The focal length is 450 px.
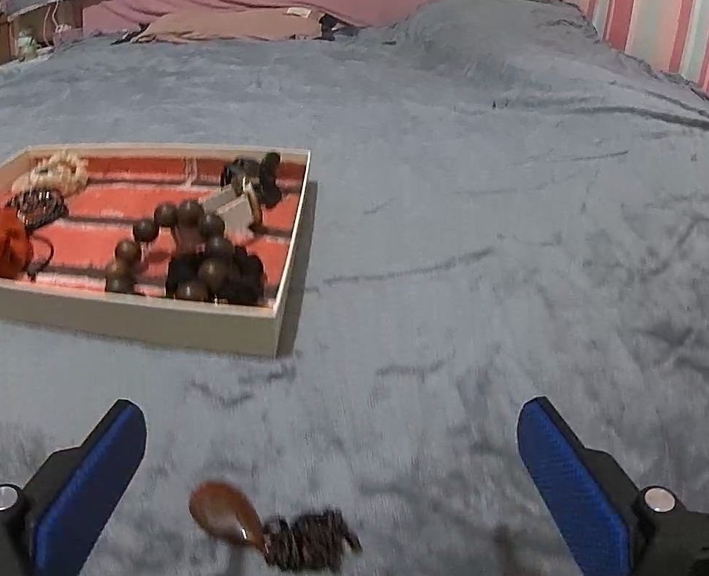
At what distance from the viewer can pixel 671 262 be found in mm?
291

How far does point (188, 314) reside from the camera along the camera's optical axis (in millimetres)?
227

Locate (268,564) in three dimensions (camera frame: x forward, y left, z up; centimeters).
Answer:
(15.3, 3.2, -11.0)

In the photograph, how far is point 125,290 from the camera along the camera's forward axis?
266mm

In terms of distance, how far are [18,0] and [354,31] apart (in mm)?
1538

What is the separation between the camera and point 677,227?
0.32 m

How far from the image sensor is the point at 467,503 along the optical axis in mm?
180

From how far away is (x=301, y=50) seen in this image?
3.703 feet

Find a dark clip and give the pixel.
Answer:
(249, 175)

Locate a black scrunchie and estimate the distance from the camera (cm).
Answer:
[243,277], 27.7 cm

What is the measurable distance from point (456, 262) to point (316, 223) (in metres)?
0.12

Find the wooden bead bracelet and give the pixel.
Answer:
(174, 250)

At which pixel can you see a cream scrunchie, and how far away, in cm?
(59,170), 36.1 cm

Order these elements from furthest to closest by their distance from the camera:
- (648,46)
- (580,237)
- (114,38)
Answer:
1. (114,38)
2. (648,46)
3. (580,237)

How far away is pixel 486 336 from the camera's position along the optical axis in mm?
265

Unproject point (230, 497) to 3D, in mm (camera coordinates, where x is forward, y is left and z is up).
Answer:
(173, 51, -89)

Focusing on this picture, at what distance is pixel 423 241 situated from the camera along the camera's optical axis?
359 mm

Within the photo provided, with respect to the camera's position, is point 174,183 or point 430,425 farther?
point 174,183

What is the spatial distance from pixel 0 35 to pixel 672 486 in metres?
2.61

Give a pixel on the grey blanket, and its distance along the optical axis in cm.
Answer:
(547,250), 33.7 cm

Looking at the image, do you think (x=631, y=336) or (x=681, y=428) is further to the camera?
(x=631, y=336)

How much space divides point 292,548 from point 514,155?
0.48 m
